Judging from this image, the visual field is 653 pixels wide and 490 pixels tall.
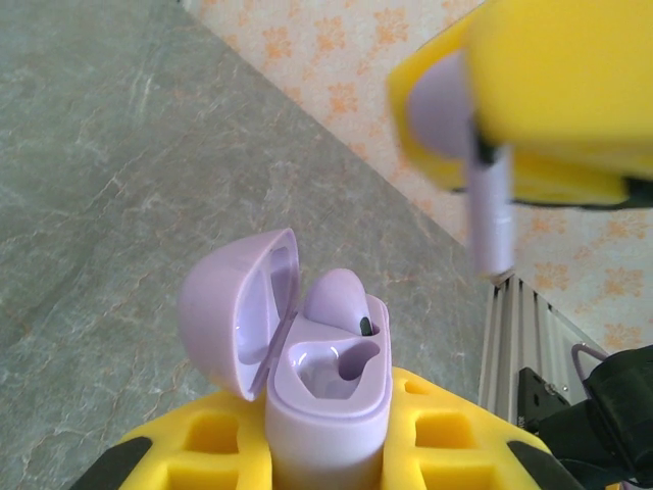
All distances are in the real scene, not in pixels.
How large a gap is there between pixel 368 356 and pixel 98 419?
18.7 centimetres

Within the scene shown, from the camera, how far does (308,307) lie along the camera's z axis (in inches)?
3.27

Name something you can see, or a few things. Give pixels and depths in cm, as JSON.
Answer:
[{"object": "open lid", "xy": [241, 306], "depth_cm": 6.1}]

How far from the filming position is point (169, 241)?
11.86 inches

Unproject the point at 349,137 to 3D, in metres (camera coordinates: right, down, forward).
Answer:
(0.046, -0.178, 0.657)

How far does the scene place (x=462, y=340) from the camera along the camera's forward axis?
0.432 meters

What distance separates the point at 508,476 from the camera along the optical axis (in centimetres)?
5.3

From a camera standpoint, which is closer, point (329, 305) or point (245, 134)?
point (329, 305)

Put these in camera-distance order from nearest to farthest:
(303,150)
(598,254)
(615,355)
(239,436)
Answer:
(239,436), (615,355), (303,150), (598,254)

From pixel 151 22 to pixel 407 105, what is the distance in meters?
0.584

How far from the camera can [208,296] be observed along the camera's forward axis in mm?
62

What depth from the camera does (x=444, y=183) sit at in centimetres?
8.3

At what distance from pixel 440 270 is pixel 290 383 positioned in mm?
473

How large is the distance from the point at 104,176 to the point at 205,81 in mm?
245

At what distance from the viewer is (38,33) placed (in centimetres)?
37.8

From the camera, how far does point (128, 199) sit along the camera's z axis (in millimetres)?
306

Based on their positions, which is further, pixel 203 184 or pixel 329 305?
pixel 203 184

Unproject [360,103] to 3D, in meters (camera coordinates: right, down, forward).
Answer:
(0.061, -0.223, 0.629)
